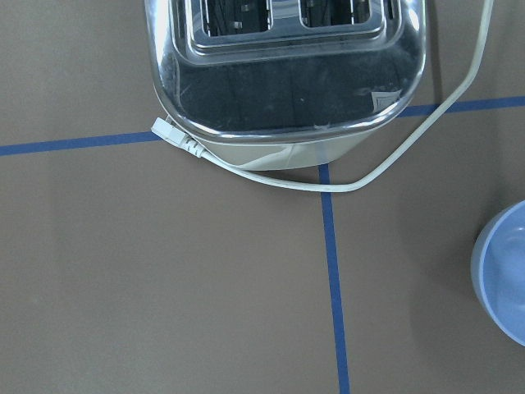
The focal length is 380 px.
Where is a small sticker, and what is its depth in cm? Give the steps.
Location: (384, 98)
Edge pixels: (374, 102), (396, 100)
Apparent size = √((396 - 374)² + (102 - 100)²) = 22 px
True size ≈ 1.2 cm
Distance from the camera = focal length · true size / apparent size = 380 · 1.2 / 22 = 20.7 cm
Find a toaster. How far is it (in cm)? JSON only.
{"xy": [288, 90], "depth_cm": 20.4}
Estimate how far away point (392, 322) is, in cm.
38.1
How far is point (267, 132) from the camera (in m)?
0.207
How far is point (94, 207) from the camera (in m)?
0.395
